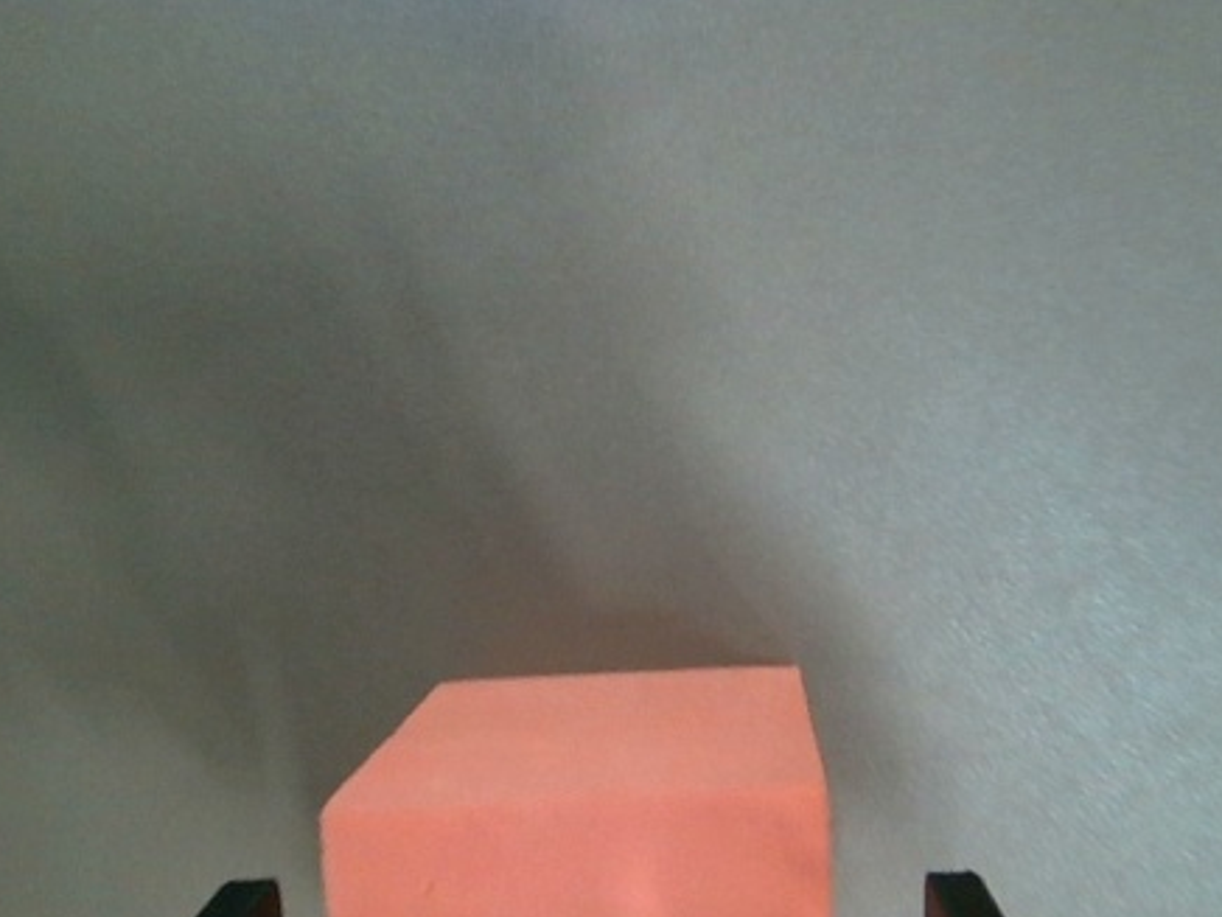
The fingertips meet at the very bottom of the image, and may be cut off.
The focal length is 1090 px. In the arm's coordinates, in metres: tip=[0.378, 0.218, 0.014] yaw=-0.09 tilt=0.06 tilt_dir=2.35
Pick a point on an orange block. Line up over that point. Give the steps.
Orange block: pixel (581, 898)
Going straight down, the gripper lands at: (607, 890)
Error right in the picture: about 0.001 m
Error up in the picture: about 0.015 m
Picture right, in the arm's axes = (cos(yaw), sin(yaw)) = (cos(-0.09), sin(-0.09)) = (0.996, -0.090)
Picture up, in the arm's axes = (-sin(yaw), cos(yaw)) = (0.090, 0.996)
Move = error right * picture right + error up * picture up = 0.001 * (0.996, -0.090) + 0.015 * (0.090, 0.996) = (0.002, 0.015) m
Target = tip + move = (0.378, 0.218) + (0.002, 0.015) = (0.380, 0.233) m
Distance to move = sqrt(0.002^2 + 0.015^2) = 0.015 m
Already lined up (within 0.02 m)? 0.015 < 0.02, so yes
